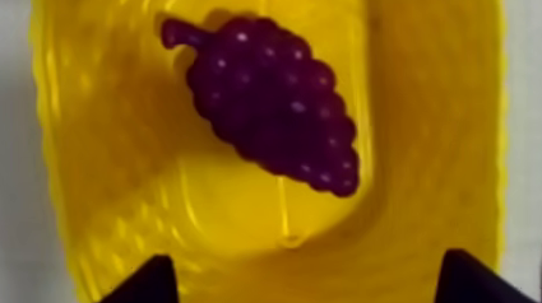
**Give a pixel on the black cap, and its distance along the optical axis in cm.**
I'd need a view that shows the black cap, and this one doesn't.

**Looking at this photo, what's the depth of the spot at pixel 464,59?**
Seen from the camera, the spot at pixel 464,59 lies at a depth of 20.3cm.

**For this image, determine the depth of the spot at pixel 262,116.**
Measured from the camera, the spot at pixel 262,116 is 25.5cm away.

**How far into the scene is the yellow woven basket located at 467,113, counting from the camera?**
The yellow woven basket located at 467,113 appears at a camera distance of 20.7cm.

